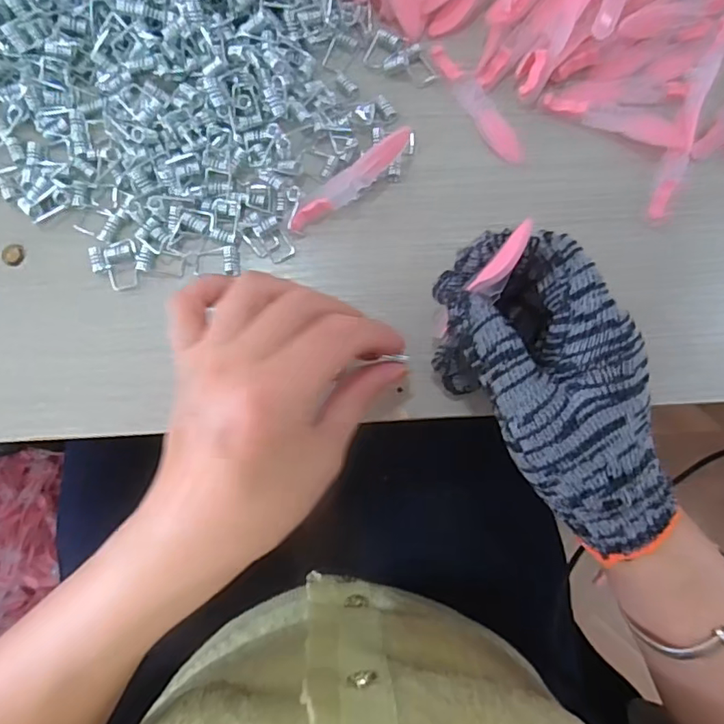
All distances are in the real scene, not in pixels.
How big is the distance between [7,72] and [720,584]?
426 mm

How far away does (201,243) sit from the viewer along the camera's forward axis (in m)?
0.283

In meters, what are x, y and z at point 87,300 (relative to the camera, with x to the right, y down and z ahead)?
(-0.143, -0.032, 0.282)

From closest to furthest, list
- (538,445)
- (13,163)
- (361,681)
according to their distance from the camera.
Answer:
(538,445)
(361,681)
(13,163)

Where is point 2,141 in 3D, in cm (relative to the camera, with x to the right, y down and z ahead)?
(-18.8, -11.5, 28.4)

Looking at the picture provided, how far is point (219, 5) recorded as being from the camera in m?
0.278

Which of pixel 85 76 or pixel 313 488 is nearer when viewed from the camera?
pixel 313 488

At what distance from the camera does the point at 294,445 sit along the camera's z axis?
0.686ft

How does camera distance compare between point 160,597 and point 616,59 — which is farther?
point 616,59

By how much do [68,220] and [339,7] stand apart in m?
0.185

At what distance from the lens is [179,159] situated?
28.3cm

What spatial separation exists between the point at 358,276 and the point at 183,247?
0.303 feet

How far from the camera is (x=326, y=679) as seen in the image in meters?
0.263

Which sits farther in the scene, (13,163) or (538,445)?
(13,163)

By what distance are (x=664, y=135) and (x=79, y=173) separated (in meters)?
0.312

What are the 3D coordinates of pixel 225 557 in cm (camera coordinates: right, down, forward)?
(-5.6, 8.0, 22.2)

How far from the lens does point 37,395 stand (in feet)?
0.899

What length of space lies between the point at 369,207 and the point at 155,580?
207 mm

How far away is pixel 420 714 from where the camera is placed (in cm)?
23.4

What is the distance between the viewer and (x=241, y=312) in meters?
0.223

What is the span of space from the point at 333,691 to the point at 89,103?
32.1cm

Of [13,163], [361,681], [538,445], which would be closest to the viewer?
[538,445]

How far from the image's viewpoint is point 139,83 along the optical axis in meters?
0.285
